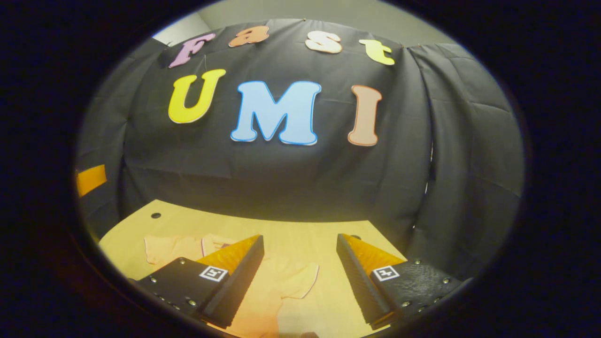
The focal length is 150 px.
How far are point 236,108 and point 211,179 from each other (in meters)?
0.35

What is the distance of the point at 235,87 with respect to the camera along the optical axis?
503 mm

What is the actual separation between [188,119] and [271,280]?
2.492 ft

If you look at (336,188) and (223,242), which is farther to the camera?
(336,188)

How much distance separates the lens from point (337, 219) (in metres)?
0.64

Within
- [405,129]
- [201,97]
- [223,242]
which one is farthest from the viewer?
[405,129]

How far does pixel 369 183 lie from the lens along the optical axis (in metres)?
0.62

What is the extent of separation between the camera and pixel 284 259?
36.9 cm

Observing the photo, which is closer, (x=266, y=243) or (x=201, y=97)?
(x=266, y=243)

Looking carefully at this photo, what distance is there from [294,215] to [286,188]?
141 mm

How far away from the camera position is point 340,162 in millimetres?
595

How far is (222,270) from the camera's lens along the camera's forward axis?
2.51 inches

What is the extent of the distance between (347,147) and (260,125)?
0.36 m

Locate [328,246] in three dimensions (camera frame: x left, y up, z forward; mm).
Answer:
(-93, -279, 444)

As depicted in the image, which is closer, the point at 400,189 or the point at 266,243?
the point at 266,243

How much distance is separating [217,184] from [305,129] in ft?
1.46

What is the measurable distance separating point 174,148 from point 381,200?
3.307 feet

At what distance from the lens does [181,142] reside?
1.682ft

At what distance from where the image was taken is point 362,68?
1.673ft

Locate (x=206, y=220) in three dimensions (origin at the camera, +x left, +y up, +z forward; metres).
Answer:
(0.375, -0.217, 0.485)

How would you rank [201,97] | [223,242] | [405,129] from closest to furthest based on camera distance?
[223,242], [201,97], [405,129]

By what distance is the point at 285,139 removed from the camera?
56.1 cm

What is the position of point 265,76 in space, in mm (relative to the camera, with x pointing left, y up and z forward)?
(150, 468, 504)
